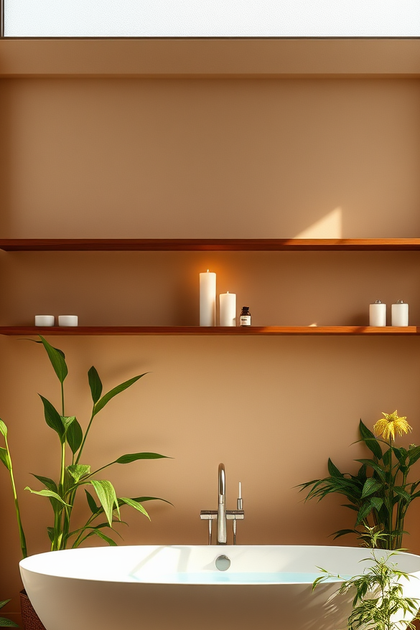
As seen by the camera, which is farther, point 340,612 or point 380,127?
point 380,127

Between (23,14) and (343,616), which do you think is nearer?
(343,616)

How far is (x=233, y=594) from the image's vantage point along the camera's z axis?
9.83 ft

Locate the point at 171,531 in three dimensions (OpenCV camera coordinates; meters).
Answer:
(-0.19, 1.06, 4.25)

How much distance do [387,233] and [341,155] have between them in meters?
0.45

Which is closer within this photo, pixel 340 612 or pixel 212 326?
pixel 340 612

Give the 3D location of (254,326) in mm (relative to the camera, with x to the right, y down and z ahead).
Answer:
(217, 56, 4284)

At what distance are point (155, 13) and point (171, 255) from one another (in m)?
1.19

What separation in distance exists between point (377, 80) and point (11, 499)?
2.75 m

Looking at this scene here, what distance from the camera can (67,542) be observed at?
4.19 m

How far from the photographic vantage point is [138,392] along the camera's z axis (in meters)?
4.33

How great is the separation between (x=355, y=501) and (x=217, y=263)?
1.34 m

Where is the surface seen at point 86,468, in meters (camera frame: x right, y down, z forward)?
(-0.57, 0.71, 3.99)

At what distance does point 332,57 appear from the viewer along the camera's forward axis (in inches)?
172

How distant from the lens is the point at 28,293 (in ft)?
14.4

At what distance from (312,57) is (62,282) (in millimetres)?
1639

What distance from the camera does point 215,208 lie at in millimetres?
4397

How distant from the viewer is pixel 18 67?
4.40 meters

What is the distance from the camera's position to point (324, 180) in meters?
4.41

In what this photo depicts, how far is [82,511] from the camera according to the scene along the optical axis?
4.29 m

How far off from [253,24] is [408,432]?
2.15 meters
